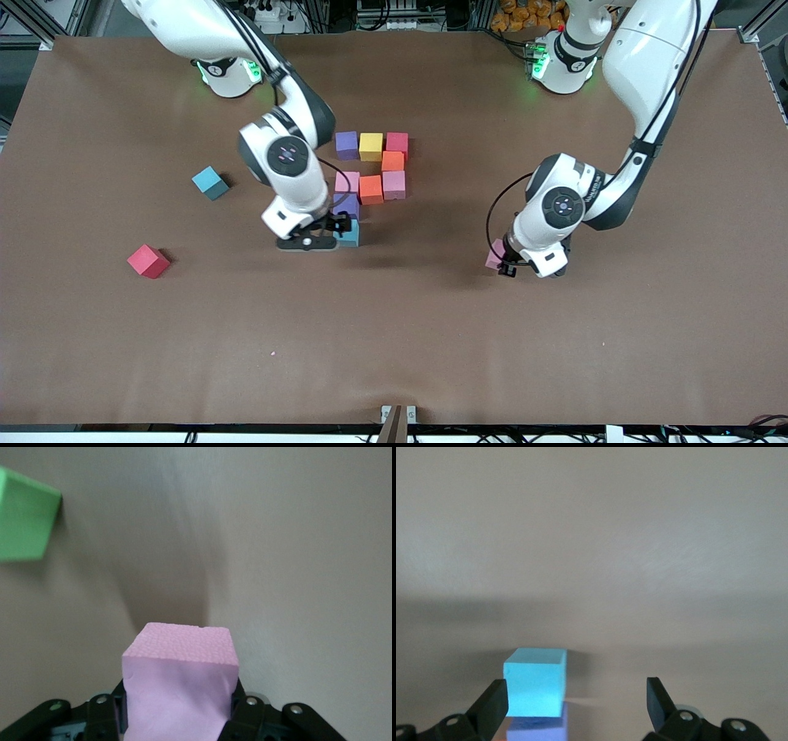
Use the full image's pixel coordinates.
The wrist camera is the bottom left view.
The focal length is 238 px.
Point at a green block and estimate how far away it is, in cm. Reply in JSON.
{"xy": [24, 514], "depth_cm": 17.4}
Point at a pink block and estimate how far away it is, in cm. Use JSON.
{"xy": [178, 679], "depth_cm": 12.4}
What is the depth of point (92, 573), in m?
0.218
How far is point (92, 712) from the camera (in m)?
0.103
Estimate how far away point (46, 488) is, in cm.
18.7
